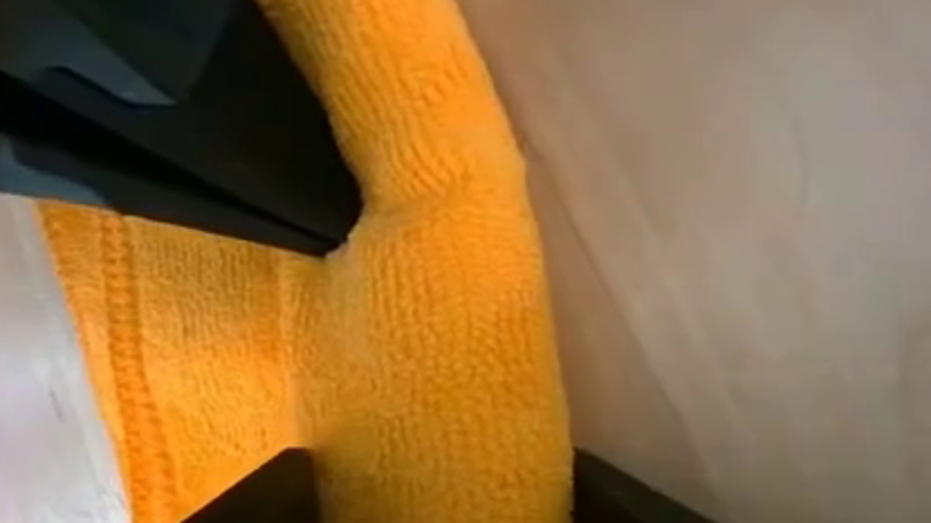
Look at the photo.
Query: Gripper needs to face the cloth at 366,355. What's the shift across and up/down?
Result: It needs 10 mm left and 22 mm up.
